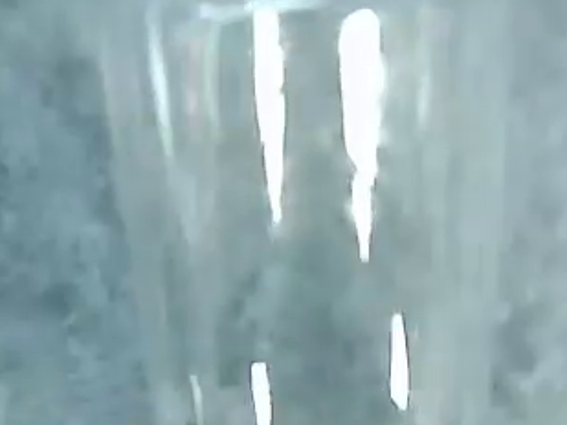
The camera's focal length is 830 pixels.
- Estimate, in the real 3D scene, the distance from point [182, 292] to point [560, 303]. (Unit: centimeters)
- It comes to 5.8 centimeters.
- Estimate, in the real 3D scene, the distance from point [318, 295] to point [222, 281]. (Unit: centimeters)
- It comes to 1.4 centimeters.
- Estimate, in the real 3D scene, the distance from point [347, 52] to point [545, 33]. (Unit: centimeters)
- It comes to 2.6 centimeters.
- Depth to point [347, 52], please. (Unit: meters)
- I'd estimate 0.105 meters.
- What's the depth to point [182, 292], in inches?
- It's about 5.0 inches away.
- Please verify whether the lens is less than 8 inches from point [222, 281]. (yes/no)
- yes
